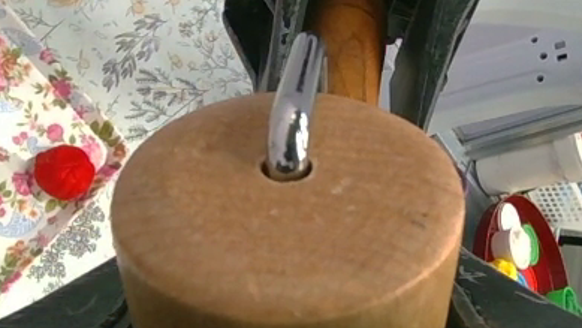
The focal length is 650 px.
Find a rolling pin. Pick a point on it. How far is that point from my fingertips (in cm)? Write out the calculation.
Where the fingertips would meet: pixel (303, 214), depth ≈ 14.9 cm
Rolling pin: pixel (289, 211), depth ≈ 6.6 cm
Forward = object depth − fingertip depth = 6.6 − 14.9 = -8.3 cm
Right of the fingertips ≈ 0.0 cm
Down from the fingertips ≈ -1.1 cm
Total distance = √(forward² + right² + down²) = √((-8.3)² + 0.0² + (-1.1)²) = 8.4 cm
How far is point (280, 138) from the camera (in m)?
0.072
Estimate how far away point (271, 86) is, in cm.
18.9
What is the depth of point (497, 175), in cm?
97.2
